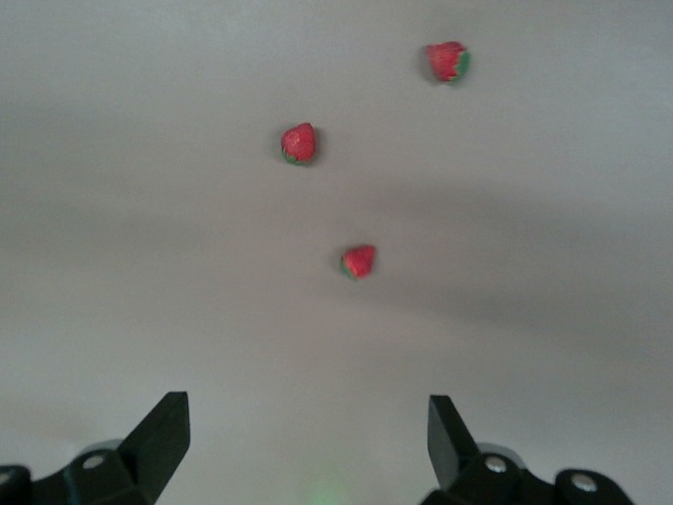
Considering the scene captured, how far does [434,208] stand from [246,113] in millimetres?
199

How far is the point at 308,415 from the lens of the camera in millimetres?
504

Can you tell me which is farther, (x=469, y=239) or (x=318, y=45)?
(x=469, y=239)

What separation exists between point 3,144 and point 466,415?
22.66 inches

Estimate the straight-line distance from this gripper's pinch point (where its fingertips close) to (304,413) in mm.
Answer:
368

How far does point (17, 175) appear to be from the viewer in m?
0.401

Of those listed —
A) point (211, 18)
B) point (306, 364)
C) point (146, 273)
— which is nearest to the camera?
point (211, 18)

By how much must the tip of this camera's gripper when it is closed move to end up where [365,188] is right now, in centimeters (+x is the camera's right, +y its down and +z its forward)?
(3.6, -12.3, 22.9)

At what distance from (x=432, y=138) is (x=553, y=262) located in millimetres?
180

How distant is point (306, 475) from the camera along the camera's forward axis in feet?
1.782

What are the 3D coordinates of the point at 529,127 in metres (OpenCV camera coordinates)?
(0.171, -0.114, 0.364)

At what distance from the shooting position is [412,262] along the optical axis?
1.377 feet

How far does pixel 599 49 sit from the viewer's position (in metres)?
0.339

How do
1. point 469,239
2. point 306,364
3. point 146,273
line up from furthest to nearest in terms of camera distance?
point 306,364
point 146,273
point 469,239

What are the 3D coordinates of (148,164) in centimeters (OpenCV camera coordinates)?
(-18.5, -8.7, 39.2)

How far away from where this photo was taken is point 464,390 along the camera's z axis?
0.479 metres

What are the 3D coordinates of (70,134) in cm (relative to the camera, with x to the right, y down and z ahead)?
(-25.5, -11.4, 38.4)

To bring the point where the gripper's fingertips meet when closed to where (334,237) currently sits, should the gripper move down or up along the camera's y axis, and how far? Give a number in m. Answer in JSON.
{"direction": "up", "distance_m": 0.077}

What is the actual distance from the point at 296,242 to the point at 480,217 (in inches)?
7.27

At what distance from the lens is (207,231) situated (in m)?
0.416

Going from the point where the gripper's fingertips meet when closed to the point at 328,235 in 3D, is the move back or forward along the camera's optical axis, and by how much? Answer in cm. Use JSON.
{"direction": "forward", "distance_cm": 24.9}

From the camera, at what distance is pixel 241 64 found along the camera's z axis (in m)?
0.355

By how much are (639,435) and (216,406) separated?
0.522m

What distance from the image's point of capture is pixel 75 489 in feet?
0.315

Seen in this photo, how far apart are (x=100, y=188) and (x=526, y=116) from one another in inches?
16.22

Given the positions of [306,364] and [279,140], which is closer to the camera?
[279,140]
